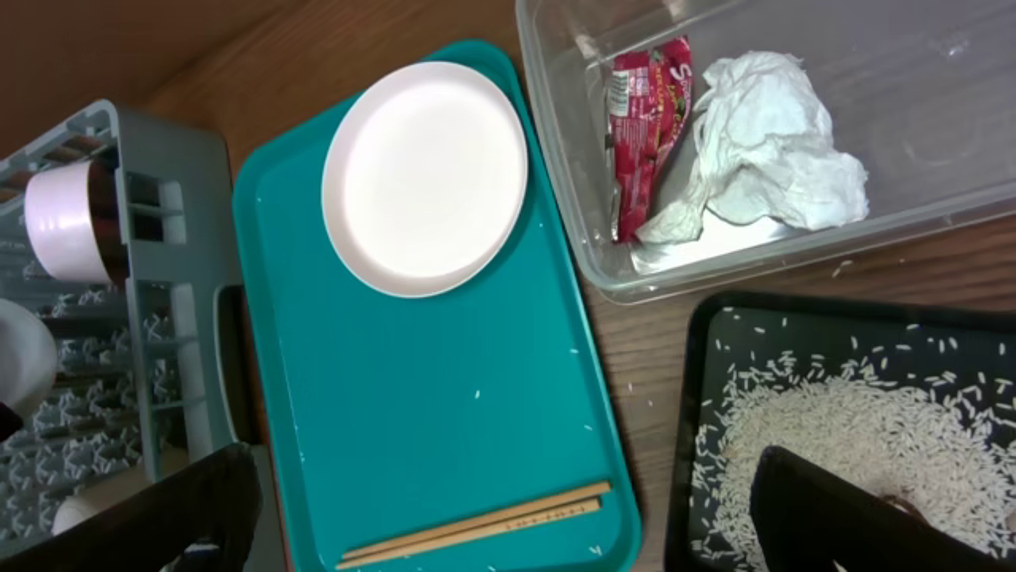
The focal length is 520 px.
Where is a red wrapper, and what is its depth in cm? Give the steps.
Pixel: (651, 78)
Opposite edges: (611, 139), (678, 139)
Apparent span = 678 - 611 = 67 px
True span ≈ 4.3 cm
Distance from the camera = focal length * true span / apparent span = 520 * 4.3 / 67 = 33.4 cm
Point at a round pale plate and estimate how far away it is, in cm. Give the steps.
Pixel: (424, 164)
Opposite edges: (387, 293), (462, 67)
Apparent span = sqrt((462 - 387)^2 + (293 - 67)^2) = 238 px
True span ≈ 18.9 cm
Distance from the camera = focal length * true span / apparent span = 520 * 18.9 / 238 = 41.3 cm
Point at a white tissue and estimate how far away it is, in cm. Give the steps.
Pixel: (770, 172)
Opposite edges: (738, 57), (753, 221)
Apparent span = sqrt((753 - 738)^2 + (221 - 57)^2) = 165 px
True span ≈ 9.7 cm
Distance from the camera = focal length * true span / apparent span = 520 * 9.7 / 165 = 30.6 cm
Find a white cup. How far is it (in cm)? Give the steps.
Pixel: (72, 191)
Opposite edges: (65, 168), (79, 281)
Apparent span = sqrt((79 - 65)^2 + (281 - 168)^2) = 114 px
True span ≈ 10.0 cm
Distance from the camera = focal length * true span / apparent span = 520 * 10.0 / 114 = 45.6 cm
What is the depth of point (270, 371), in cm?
46.9
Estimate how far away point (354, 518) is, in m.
0.433
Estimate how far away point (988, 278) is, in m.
0.278
